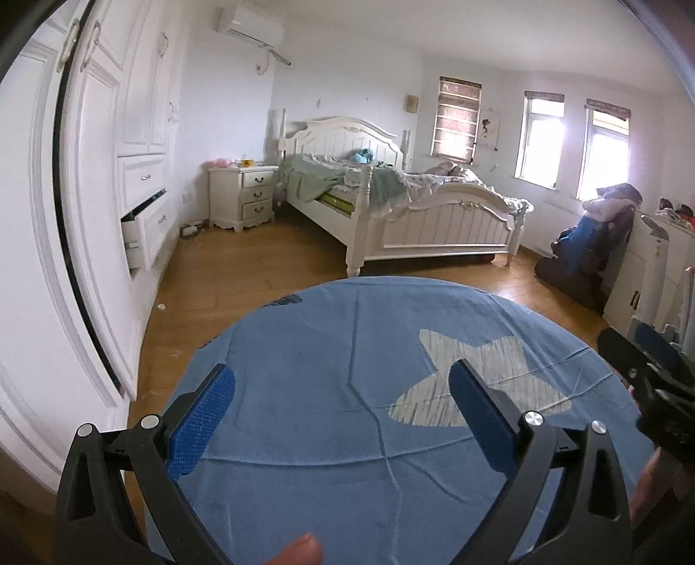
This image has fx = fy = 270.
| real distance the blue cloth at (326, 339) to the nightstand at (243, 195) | 2.353m. |
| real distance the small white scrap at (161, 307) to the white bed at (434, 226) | 1.768m. |
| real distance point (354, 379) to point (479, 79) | 4.700m. |
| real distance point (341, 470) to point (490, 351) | 0.231m. |
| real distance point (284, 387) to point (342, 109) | 3.707m. |
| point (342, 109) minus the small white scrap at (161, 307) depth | 1.780m. |
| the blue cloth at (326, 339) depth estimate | 0.275m. |
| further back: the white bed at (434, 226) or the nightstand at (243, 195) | The nightstand. |
